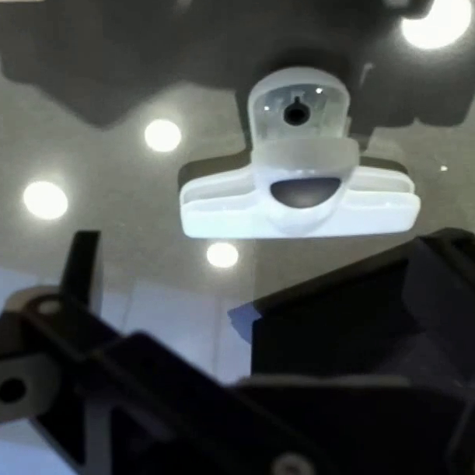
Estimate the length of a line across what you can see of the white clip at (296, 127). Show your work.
True size ≈ 6.4 cm
Opposite edges: (295, 67), (300, 238)
Size in the image = √((300 - 295)² + (238 - 67)²) = 171 px
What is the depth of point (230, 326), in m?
0.292
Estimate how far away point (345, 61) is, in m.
0.192
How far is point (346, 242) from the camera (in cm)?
24.2
